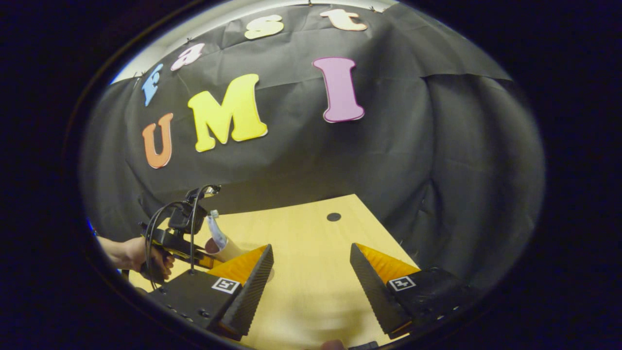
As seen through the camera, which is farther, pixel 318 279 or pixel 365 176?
pixel 365 176

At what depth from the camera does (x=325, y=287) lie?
0.29 meters

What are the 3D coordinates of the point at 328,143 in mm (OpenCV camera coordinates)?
(75, -201, 574)

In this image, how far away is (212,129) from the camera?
535 mm

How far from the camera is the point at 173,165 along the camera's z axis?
0.58m

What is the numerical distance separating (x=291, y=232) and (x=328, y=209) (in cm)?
17.7

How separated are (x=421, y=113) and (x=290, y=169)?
63.7 cm

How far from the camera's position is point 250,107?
51.1cm

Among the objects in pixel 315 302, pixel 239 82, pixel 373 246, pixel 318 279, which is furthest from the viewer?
pixel 239 82

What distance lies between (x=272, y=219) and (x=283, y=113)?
0.46m

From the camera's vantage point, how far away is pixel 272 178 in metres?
0.62

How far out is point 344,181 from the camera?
64.2 cm

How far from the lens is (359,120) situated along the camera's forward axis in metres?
0.54

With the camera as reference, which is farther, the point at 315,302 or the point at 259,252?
the point at 315,302

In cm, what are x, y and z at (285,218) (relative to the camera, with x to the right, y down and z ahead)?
(-8.6, 11.9, 59.8)

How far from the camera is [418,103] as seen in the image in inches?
18.50

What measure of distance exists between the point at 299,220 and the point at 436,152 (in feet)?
2.32

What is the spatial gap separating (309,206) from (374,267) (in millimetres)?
556

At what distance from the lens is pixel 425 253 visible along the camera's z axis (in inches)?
27.26

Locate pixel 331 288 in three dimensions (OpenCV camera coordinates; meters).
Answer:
(0.050, 0.245, 0.288)

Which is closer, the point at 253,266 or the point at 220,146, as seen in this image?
the point at 253,266

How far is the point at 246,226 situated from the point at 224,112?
531mm

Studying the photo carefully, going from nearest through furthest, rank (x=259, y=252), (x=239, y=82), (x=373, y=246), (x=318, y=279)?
1. (x=259, y=252)
2. (x=318, y=279)
3. (x=373, y=246)
4. (x=239, y=82)
